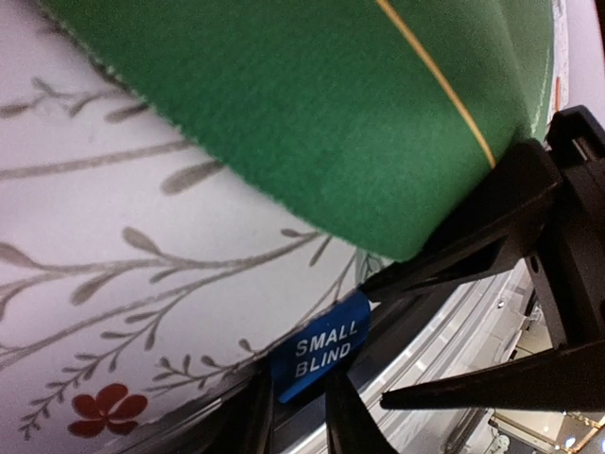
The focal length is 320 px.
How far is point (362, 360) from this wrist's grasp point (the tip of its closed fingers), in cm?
3.2

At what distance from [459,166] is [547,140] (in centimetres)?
5.3

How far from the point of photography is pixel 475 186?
89 millimetres

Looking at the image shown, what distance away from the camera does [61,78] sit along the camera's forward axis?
0.029 meters

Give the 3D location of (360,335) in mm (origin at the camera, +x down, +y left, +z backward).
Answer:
(41, -22, -112)

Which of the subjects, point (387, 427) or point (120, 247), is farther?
point (387, 427)

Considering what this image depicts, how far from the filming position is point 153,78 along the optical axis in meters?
0.036

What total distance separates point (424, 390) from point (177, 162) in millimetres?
90

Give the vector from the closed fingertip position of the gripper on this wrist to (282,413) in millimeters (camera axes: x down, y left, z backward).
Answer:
(12, 6, -1)

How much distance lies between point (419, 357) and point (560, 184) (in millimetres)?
97

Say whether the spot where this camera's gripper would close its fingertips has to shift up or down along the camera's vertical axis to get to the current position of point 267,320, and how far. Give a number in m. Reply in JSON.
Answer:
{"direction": "up", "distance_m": 0.032}

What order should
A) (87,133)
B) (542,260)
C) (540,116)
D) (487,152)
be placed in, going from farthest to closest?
(540,116) → (542,260) → (487,152) → (87,133)

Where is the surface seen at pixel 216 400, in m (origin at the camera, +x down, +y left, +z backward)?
(0.052, 0.024, -0.082)

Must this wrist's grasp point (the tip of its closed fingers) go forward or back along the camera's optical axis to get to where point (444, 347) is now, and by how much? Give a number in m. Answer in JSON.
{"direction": "forward", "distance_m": 0.064}

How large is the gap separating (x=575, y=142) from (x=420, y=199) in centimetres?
6.8

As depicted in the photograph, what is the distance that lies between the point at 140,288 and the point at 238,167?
0.078ft

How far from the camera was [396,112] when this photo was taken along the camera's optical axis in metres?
0.061

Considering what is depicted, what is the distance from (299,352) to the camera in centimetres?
9.1

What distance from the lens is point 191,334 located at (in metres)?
0.052

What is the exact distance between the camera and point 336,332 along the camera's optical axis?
100 mm

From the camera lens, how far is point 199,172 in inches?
1.80

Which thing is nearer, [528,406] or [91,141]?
[91,141]

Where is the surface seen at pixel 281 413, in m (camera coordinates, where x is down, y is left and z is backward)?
(0.064, 0.006, -0.095)

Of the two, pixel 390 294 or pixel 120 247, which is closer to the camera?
pixel 120 247

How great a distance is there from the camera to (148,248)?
4.3 centimetres

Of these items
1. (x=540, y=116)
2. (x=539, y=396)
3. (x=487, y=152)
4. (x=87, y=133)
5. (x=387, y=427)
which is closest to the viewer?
(x=87, y=133)

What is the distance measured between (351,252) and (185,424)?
68 mm
